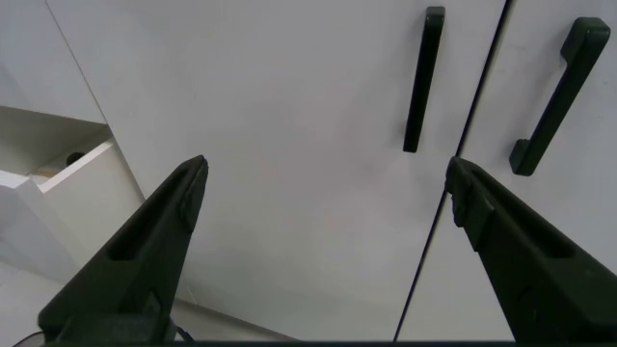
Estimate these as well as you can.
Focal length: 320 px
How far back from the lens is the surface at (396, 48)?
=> 8.5 inches.
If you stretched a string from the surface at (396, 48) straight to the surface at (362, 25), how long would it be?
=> 1.1 inches.
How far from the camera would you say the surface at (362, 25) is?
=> 8.4 inches.
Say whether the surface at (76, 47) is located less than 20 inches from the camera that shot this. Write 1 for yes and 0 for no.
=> 1
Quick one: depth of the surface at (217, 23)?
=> 9.7 inches.
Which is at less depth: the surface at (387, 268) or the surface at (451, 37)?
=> The surface at (451, 37).
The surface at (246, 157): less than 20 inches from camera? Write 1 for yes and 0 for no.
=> 1
